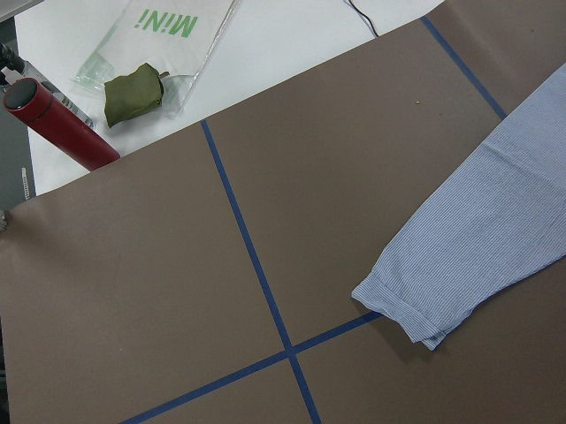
> Distance between the red bottle at pixel (57, 124) and the plastic bag at pixel (151, 53) please
[A] 66.7 cm [B] 32.9 cm
[B]
> Is the point at (547, 117) or is the point at (93, 126) the farther one from the camera?
[A] the point at (547, 117) [B] the point at (93, 126)
[B]
> Guess how far the point at (19, 17) is from the lens.
[A] 53.1 cm [B] 105.9 cm
[B]
> Find the distance between the red bottle at pixel (57, 124) and the camera.
[A] 66.6 cm [B] 34.5 cm [C] 17.9 cm [D] 128.5 cm
[A]
> Let me know the depth of the plastic bag at pixel (151, 53).
[A] 90.8 cm [B] 53.8 cm [C] 31.9 cm
[A]
> From the camera's point of view, is the point at (186, 314) more than 30 cm away?
[A] Yes [B] No
[A]
> Tell me how far into the scene the point at (221, 386) sits, measured from the camera.
[A] 31.5 cm [B] 52.1 cm
[B]
